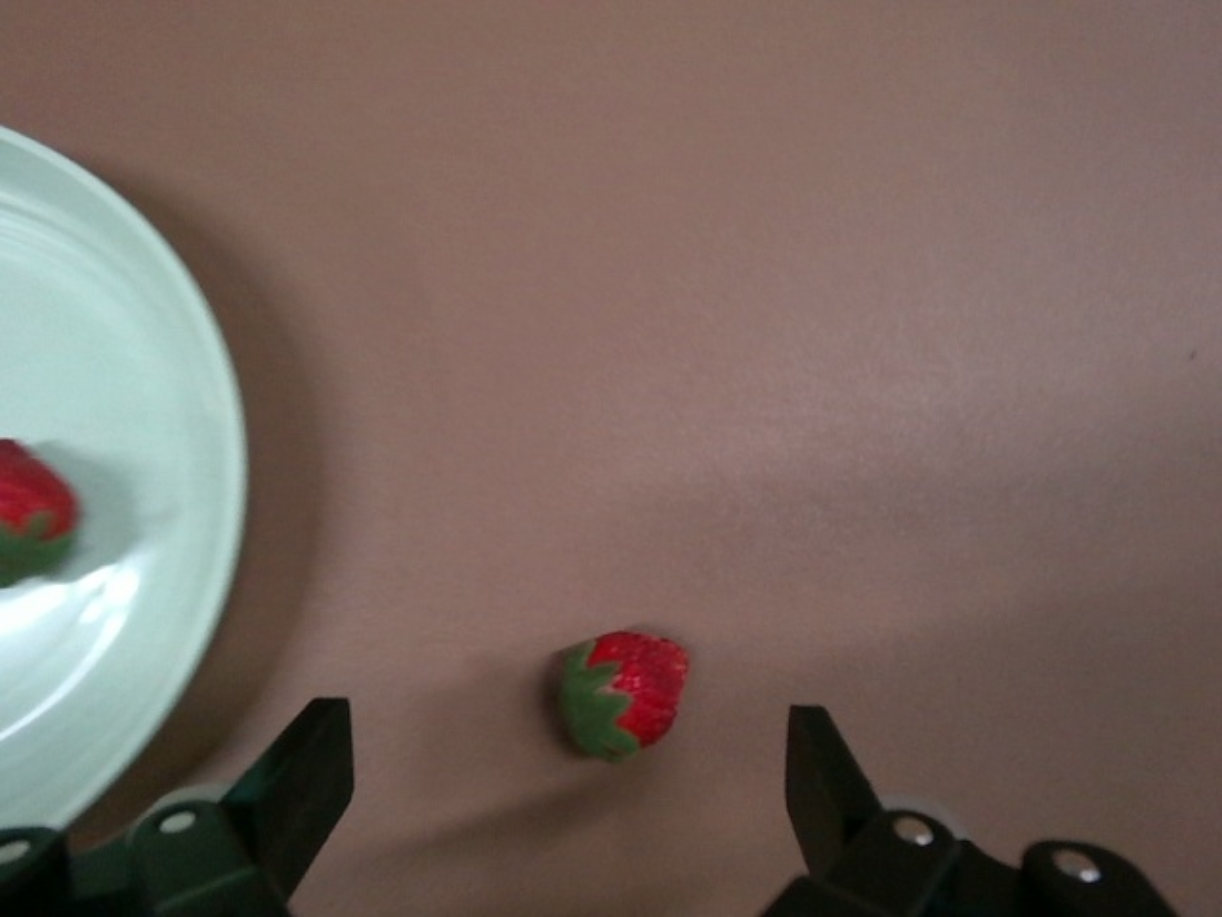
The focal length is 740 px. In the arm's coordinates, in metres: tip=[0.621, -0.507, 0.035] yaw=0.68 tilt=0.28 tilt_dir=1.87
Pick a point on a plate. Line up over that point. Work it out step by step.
Plate: at (182, 480)
Going straight down, the gripper lands at: (567, 730)
Gap right in the image ≈ -0.100 m
Gap up in the image ≈ 0.065 m
Image right, in the arm's axes = (cos(yaw), sin(yaw)) = (cos(0.68), sin(0.68)) = (0.778, 0.629)
Image up, in the arm's axes = (-sin(yaw), cos(yaw)) = (-0.629, 0.778)
Move = gap right × image right + gap up × image up = -0.100 × (0.778, 0.629) + 0.065 × (-0.629, 0.778) = (-0.119, -0.012) m
Target = tip + move = (0.621, -0.507) + (-0.119, -0.012) = (0.502, -0.519) m
Distance to move = √((-0.119)² + (-0.012)²) = 0.120 m
Lined up before the move (within 0.02 m)? 0.120 ≥ 0.02, so no
